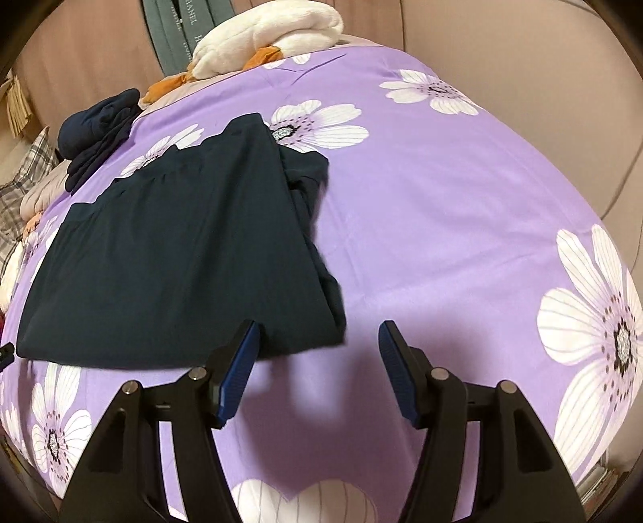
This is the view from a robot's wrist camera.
**Question:** Depth to the surface at (532, 228), please.
**Answer:** Approximately 16.1 cm

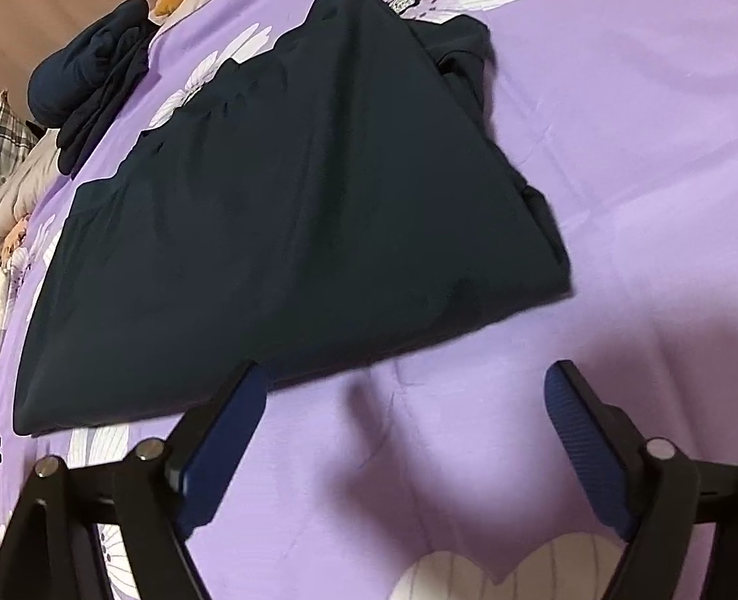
**Question:** Depth to the surface at (501, 529), please.
**Answer:** Approximately 11.0 cm

